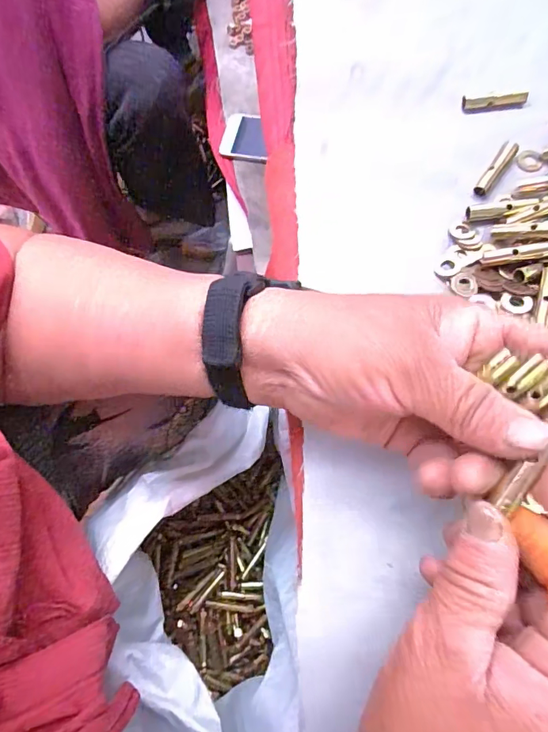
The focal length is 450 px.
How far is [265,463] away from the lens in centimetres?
57.1

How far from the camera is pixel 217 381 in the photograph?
0.748 feet

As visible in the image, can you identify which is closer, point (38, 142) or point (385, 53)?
point (385, 53)

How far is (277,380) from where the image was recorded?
0.676 feet

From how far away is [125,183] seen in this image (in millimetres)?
803

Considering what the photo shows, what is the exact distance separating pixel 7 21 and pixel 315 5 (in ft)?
1.729

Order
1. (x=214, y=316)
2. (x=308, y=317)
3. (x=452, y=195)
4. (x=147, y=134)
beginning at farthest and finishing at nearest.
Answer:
(x=147, y=134) → (x=452, y=195) → (x=214, y=316) → (x=308, y=317)

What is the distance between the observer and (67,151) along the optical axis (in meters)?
0.768

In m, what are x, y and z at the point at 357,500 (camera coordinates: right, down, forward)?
(0.047, 0.075, 0.248)

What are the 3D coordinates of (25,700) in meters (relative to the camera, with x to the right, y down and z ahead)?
(-0.121, 0.162, 0.216)

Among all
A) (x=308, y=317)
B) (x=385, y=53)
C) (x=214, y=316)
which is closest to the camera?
(x=308, y=317)

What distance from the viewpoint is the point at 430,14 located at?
347 millimetres

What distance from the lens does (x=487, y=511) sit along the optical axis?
0.160 m

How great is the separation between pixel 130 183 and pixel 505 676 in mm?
856

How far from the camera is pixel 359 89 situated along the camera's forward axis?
325 mm

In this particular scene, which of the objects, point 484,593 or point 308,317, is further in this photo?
point 308,317

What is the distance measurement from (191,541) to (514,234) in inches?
18.75

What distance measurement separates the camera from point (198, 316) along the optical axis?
218mm

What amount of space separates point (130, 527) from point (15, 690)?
5.01 inches

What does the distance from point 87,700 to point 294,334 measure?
8.40 inches

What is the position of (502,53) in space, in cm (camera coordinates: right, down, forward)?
(17.2, -23.5, 33.5)

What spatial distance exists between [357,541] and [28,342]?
0.216m
